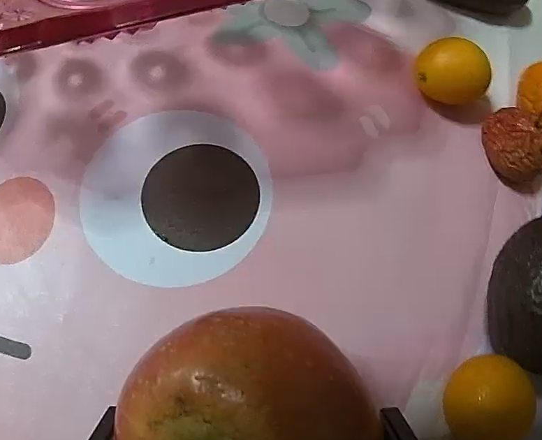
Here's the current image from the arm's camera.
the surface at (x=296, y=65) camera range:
7.0 inches
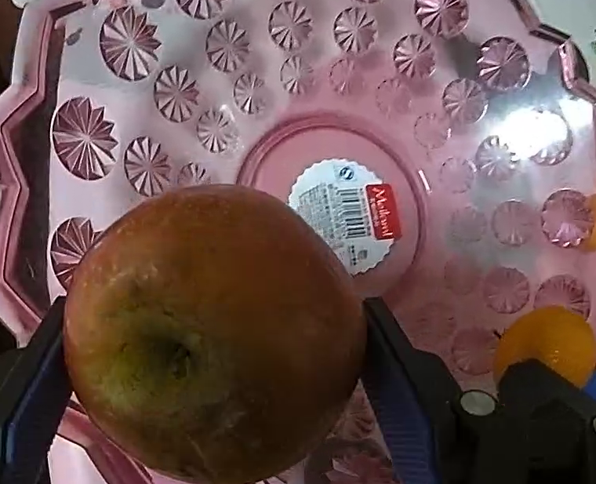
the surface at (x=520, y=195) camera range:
9.0 inches
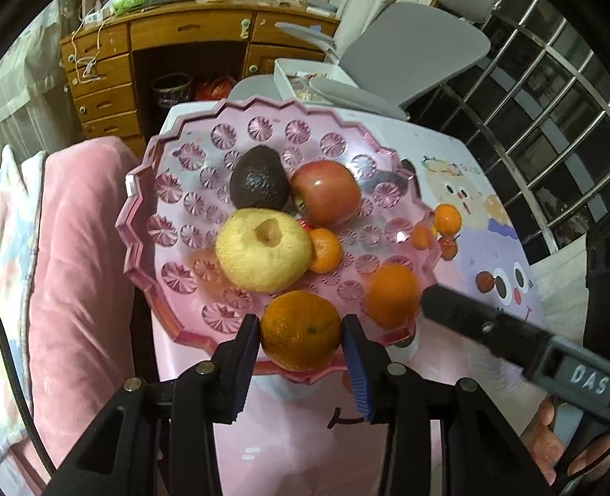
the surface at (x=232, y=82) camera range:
42.7 inches
